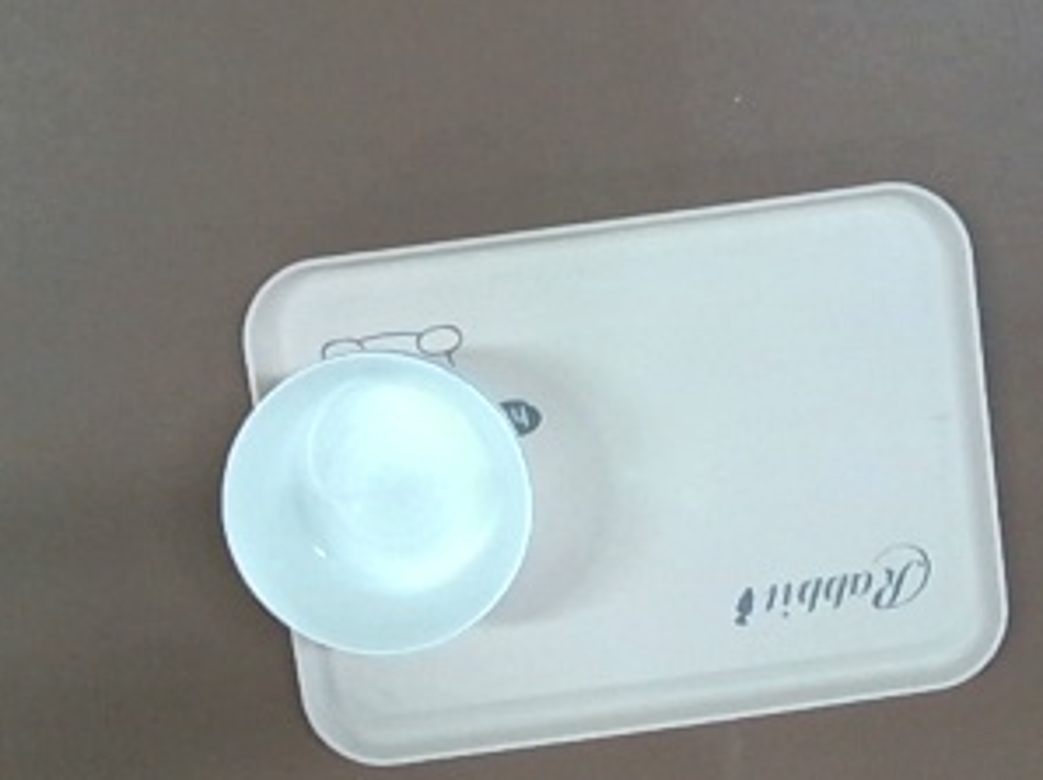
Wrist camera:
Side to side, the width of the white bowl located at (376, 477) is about 11.9 centimetres.
